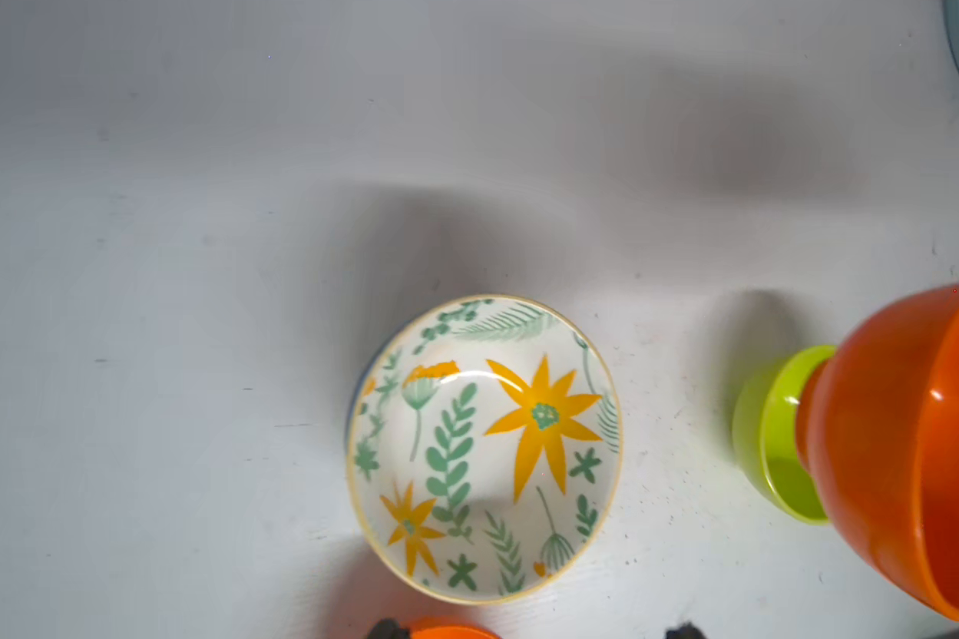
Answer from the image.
The leaf-and-flower bowl measures 0.121m across.
From the lens, the leaf-and-flower bowl is about 0.263m away.
